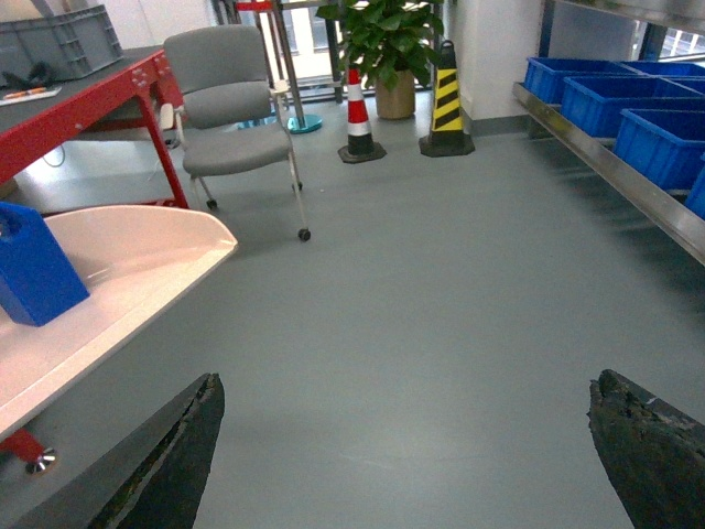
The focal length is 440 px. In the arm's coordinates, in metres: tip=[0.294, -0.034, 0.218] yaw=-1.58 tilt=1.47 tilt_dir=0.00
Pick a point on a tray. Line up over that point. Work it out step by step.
Tray: at (121, 266)
Going straight down, the gripper lands: below the image
Offset right in the image ~ -0.232 m
Offset up in the image ~ 0.244 m
Image right, in the arm's axes = (cos(yaw), sin(yaw)) = (cos(-1.58), sin(-1.58)) = (-0.009, -1.000)
Image up, in the arm's axes = (-sin(yaw), cos(yaw)) = (1.000, -0.009)
Move = offset right * image right + offset up * image up = -0.232 * (-0.009, -1.000) + 0.244 * (1.000, -0.009) = (0.246, 0.230) m
Goal = tip + move = (0.294, -0.034) + (0.246, 0.230) = (0.540, 0.196) m
Length of the move = sqrt(0.246**2 + 0.230**2) = 0.337 m
Already lined up (within 0.02 m)? 0.337 >= 0.02, so no
